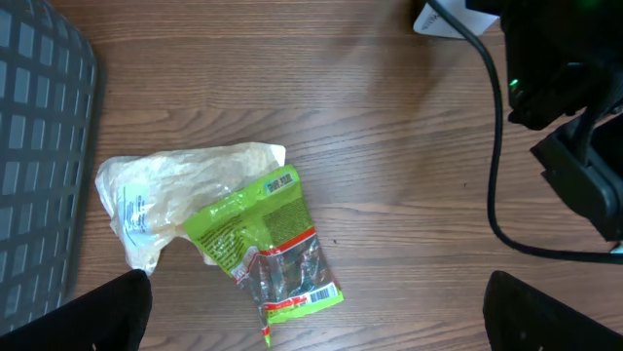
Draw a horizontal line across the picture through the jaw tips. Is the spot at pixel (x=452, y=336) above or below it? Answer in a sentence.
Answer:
In the picture, the spot at pixel (x=452, y=336) is below the jaw tips.
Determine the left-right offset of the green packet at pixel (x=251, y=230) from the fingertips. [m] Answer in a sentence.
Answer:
My estimate is 0.07 m to the left.
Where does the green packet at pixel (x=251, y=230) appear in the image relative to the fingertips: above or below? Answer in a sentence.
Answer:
The green packet at pixel (x=251, y=230) appears above the fingertips in the image.
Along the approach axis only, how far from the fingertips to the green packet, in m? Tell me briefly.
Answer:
Looks like 0.23 m.
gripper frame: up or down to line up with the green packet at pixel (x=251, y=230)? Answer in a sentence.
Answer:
You'd move down.
